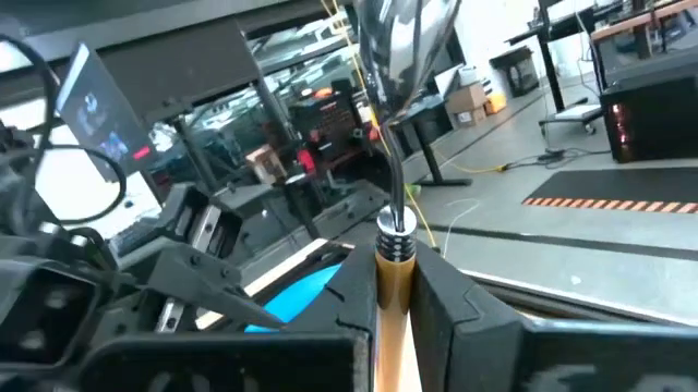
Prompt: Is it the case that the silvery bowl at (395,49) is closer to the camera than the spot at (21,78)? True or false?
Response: True

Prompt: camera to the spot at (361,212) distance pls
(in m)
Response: 3.65

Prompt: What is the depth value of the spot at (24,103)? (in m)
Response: 2.79

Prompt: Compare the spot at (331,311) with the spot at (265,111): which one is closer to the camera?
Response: spot at (331,311)

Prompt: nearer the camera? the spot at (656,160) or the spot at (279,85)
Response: spot at (656,160)

